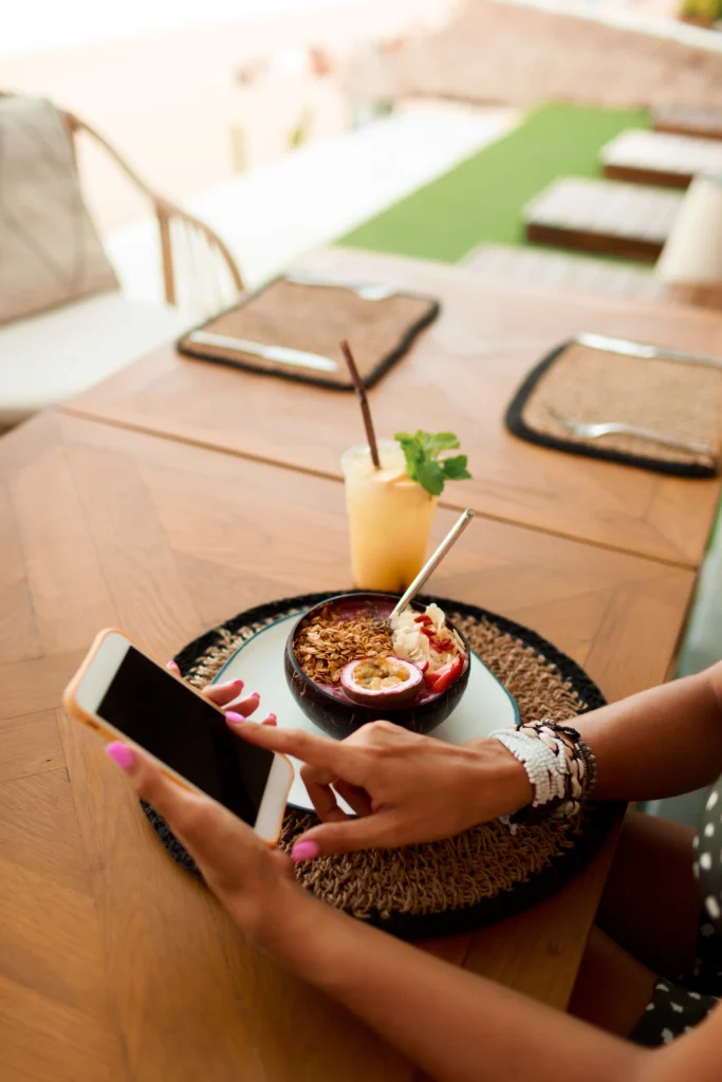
the coconut bowl at 356,713 distance to camera - 83.5 centimeters
the rectangular woven placemat at 318,330 z-depth - 157.0 centimeters
the acai bowl at 375,664 distance from lens - 86.3 centimeters
lens-to-smartphone distance - 77.4 centimeters
